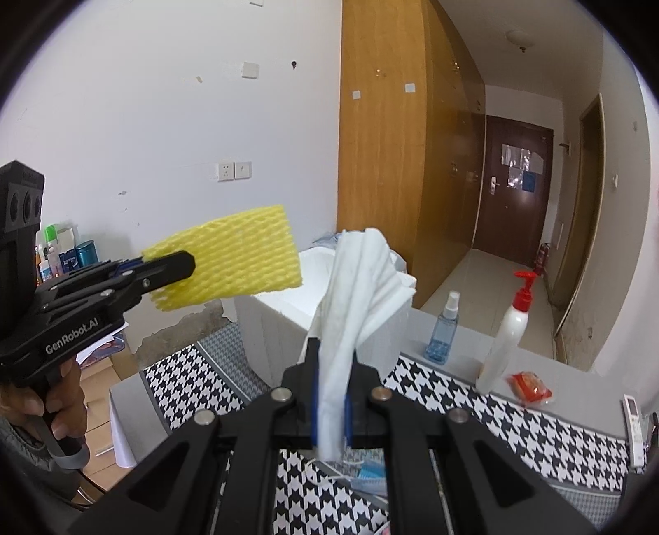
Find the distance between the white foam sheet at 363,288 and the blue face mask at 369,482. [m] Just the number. 0.247
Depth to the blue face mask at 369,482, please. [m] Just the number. 0.213
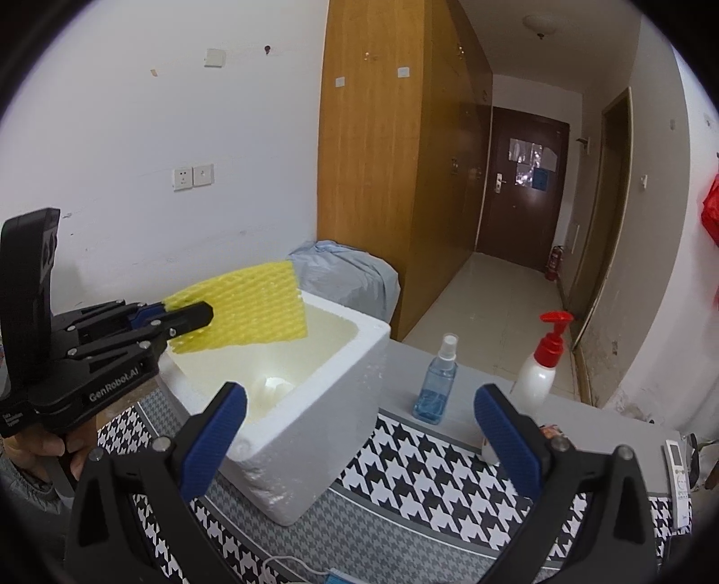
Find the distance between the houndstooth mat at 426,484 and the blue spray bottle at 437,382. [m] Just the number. 0.123
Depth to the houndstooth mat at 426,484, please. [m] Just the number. 0.255
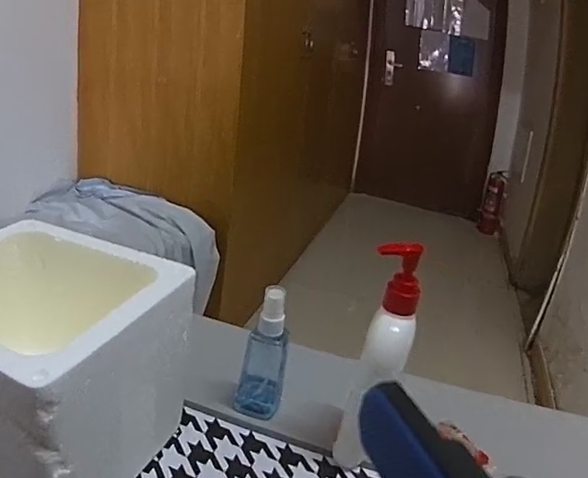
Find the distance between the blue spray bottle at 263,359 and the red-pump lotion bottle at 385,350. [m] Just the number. 0.119
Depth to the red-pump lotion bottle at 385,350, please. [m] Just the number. 0.377
